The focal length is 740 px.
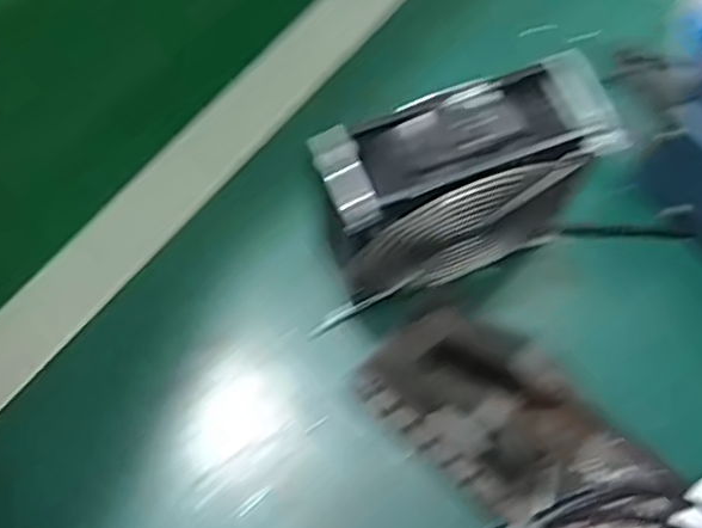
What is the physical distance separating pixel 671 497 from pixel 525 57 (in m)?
0.268

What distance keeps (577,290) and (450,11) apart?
200mm

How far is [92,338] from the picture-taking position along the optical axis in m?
0.404

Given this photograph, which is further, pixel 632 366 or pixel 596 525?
pixel 632 366

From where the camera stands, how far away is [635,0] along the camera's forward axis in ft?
1.581

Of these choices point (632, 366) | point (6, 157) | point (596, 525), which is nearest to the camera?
point (596, 525)

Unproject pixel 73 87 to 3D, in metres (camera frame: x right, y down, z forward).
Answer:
(-0.198, -0.126, 0.526)

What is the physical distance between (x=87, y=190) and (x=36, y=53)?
3.95 inches

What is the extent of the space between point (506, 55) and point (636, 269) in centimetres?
15.7

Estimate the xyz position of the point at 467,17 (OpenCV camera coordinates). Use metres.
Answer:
(0.075, -0.159, 0.483)

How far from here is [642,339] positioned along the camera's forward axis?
41.6 centimetres

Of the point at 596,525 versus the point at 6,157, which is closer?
the point at 596,525

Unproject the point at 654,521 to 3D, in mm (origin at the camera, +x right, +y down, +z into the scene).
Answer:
(145, 123, 356)

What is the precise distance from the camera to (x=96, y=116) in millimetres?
535

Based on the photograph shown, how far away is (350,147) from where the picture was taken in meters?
0.294

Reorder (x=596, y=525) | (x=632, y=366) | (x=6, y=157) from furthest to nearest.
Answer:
(x=6, y=157)
(x=632, y=366)
(x=596, y=525)

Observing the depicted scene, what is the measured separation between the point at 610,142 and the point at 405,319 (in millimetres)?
145

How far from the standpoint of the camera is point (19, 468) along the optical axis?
0.363m

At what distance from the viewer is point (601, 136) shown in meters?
0.306

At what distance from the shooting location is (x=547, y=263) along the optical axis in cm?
42.1

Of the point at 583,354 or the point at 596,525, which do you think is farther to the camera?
the point at 583,354

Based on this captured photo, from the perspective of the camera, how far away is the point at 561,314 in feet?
1.397

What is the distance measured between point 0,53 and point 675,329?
466 mm
